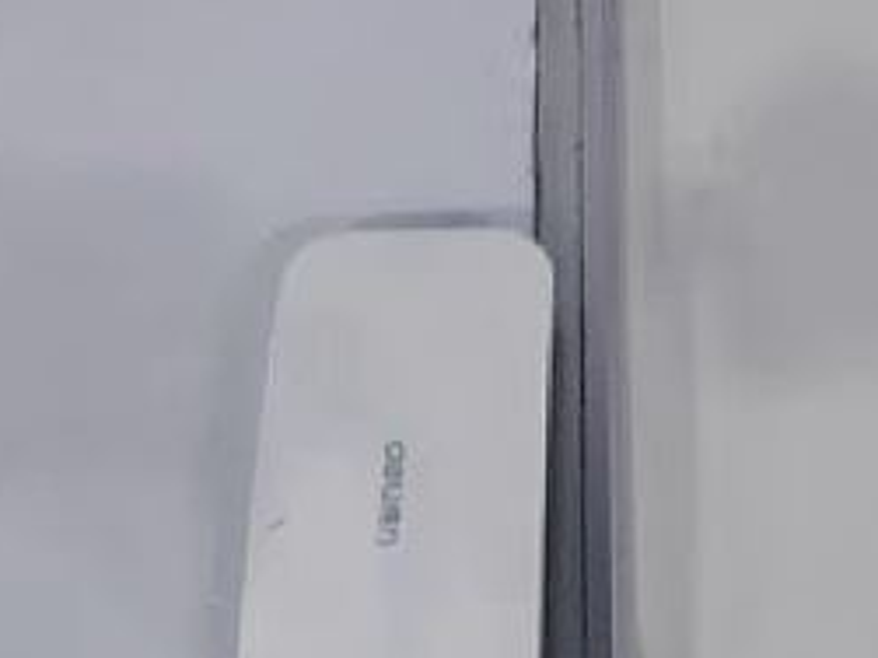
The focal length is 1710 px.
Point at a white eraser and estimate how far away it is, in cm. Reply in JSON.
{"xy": [390, 645], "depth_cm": 34.2}
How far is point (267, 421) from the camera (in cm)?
36.8
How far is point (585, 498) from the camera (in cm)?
38.2
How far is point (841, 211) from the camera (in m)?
0.405
